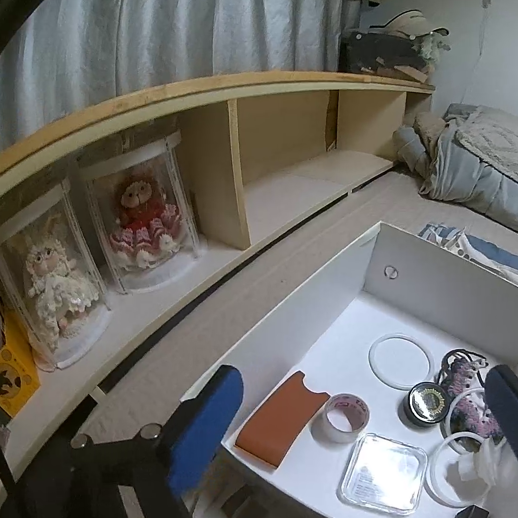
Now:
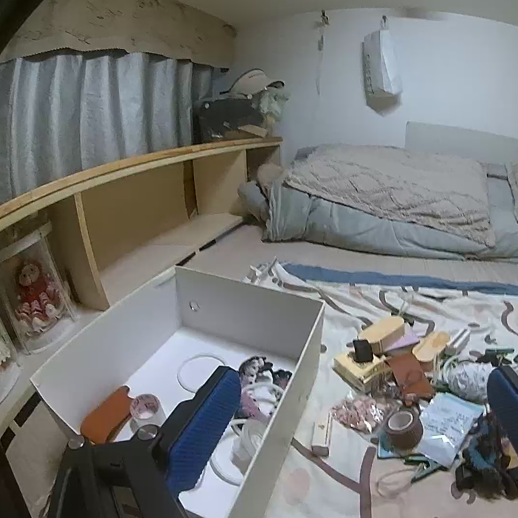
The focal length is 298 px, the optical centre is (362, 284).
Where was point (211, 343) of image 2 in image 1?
[402, 320]
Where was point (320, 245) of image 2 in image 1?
[482, 215]
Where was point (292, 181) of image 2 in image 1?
[464, 140]
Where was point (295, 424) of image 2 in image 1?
hidden
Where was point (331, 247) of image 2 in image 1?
[493, 221]
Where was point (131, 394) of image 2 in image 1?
[309, 385]
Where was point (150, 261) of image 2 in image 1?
[294, 194]
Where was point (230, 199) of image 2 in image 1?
[379, 140]
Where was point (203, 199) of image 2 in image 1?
[345, 134]
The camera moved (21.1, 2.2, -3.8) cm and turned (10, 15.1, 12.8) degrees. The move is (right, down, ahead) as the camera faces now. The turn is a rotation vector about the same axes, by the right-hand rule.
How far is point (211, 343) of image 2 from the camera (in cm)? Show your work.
Same point in image 1: (402, 320)
Lens distortion: too large to triangulate
Estimated depth ≈ 42.4 cm
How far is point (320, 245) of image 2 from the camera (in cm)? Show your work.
Same point in image 1: (482, 215)
Lens distortion: too large to triangulate
Estimated depth ≈ 88.5 cm
